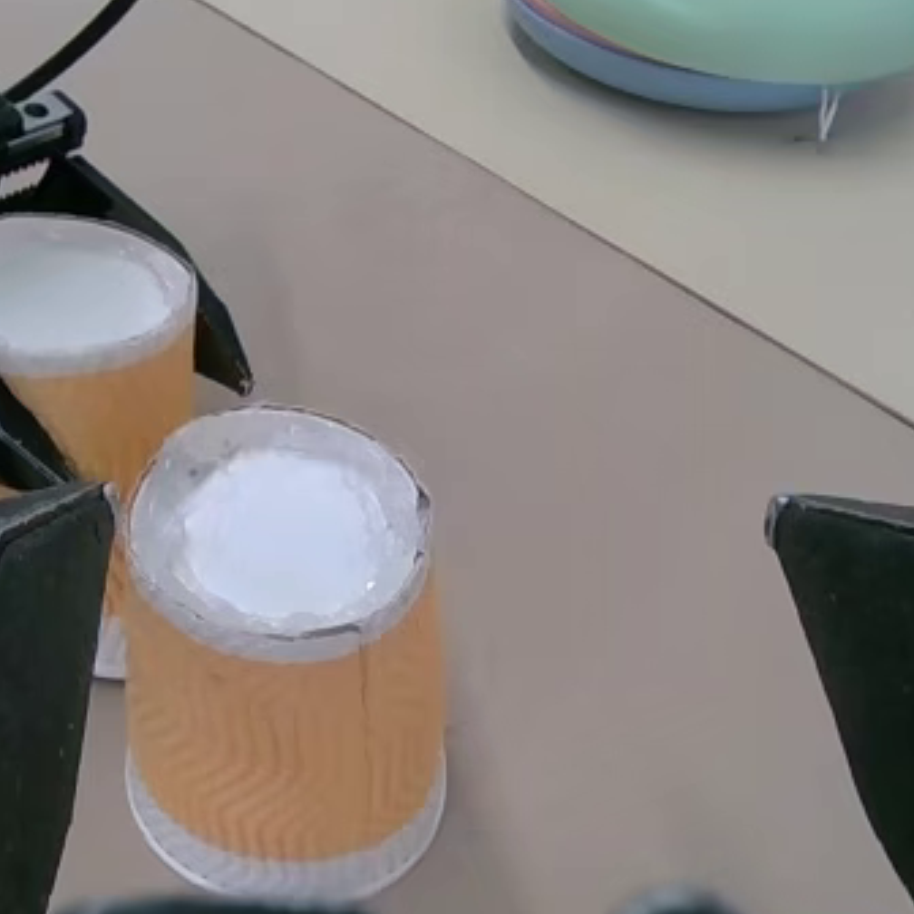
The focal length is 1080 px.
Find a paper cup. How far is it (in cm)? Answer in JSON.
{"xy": [286, 705], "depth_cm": 18.9}
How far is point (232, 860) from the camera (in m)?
0.219
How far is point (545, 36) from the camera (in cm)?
46.8
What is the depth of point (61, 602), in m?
0.085
